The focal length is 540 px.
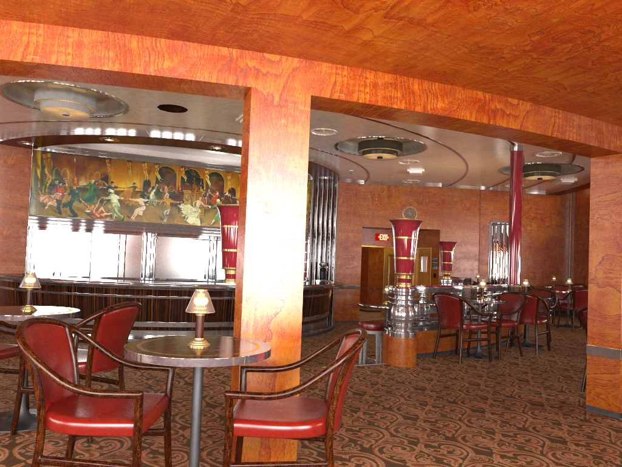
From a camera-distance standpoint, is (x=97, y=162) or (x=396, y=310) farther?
(x=97, y=162)

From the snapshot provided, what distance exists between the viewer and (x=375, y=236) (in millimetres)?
14567

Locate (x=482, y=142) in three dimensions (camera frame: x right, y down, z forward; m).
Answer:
(2.87, -1.64, 9.00)

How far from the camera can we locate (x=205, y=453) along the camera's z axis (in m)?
3.07

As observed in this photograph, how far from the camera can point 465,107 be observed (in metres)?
3.42

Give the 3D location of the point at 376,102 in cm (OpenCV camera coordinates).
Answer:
(39, -82, 318)

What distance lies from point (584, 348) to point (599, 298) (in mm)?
4075

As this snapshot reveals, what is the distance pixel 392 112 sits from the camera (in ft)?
10.9

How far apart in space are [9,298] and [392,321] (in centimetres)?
751

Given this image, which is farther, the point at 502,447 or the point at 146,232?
the point at 146,232

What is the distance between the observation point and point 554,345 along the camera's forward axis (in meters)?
8.11

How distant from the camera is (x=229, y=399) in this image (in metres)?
2.17

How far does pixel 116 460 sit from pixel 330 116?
5.84 meters

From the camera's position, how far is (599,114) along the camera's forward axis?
12.7 feet

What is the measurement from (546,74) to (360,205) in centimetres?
1073

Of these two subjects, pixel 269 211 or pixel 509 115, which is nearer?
pixel 269 211

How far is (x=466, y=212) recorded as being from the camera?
45.9ft

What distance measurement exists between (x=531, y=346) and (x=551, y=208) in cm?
793

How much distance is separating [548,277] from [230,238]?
11789 mm

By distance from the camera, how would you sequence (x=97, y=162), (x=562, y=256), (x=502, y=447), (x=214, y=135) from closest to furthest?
1. (x=502, y=447)
2. (x=214, y=135)
3. (x=97, y=162)
4. (x=562, y=256)

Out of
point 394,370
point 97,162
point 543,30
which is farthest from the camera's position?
point 97,162

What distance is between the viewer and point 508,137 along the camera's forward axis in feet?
12.6

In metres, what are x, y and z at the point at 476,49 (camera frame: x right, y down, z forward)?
(0.86, -1.00, 2.81)
